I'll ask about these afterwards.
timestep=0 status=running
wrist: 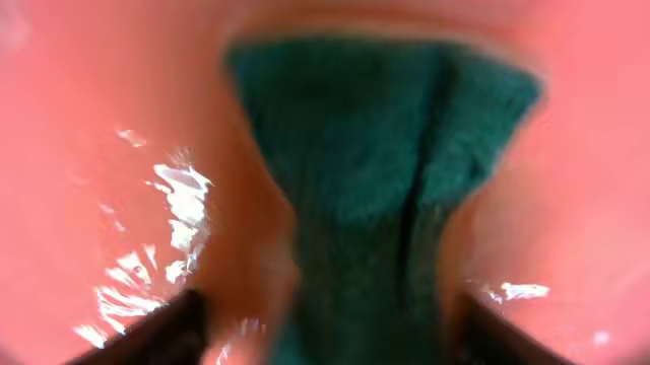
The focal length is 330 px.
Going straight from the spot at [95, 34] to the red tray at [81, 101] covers 0.015 m.
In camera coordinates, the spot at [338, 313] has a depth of 0.082 m.
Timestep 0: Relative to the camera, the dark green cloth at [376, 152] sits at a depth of 0.072 m.
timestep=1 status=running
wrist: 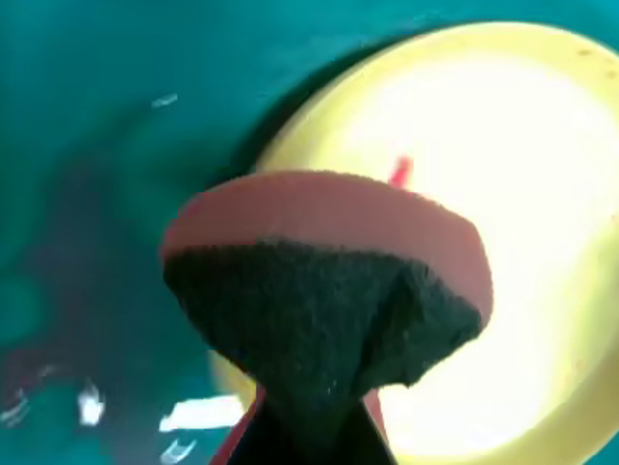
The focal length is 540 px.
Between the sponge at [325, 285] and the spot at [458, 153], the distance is 0.142 m.
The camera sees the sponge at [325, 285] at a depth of 0.071 m.
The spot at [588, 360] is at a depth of 0.236 m.
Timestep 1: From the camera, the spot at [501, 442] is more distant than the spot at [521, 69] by 0.049 m.
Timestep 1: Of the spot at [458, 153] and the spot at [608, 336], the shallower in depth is the spot at [458, 153].
